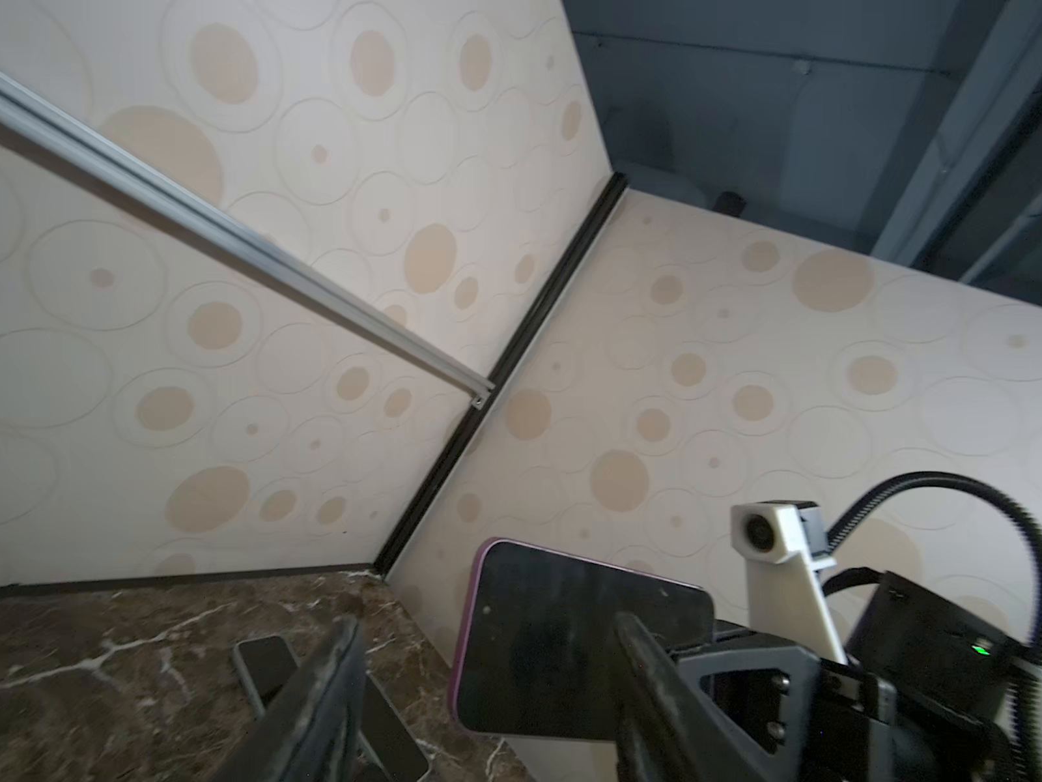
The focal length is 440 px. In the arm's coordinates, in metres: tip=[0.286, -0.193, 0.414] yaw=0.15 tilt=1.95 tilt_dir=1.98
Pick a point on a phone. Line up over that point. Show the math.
Phone: pixel (529, 685)
Spot straight below the gripper: below the image
Error right in the image: about 0.054 m
Error up in the image: about 0.087 m
Image right, in the arm's axes = (cos(yaw), sin(yaw)) = (cos(0.15), sin(0.15)) = (0.989, 0.149)
Image up, in the arm's axes = (-sin(yaw), cos(yaw)) = (-0.149, 0.989)
Move = error right * image right + error up * image up = 0.054 * (0.989, 0.149) + 0.087 * (-0.149, 0.989) = (0.040, 0.094) m
Goal = tip + move = (0.286, -0.193) + (0.040, 0.094) = (0.326, -0.099) m
Distance to move = sqrt(0.040^2 + 0.094^2) = 0.102 m
Already lined up (within 0.02 m)? 0.102 >= 0.02, so no
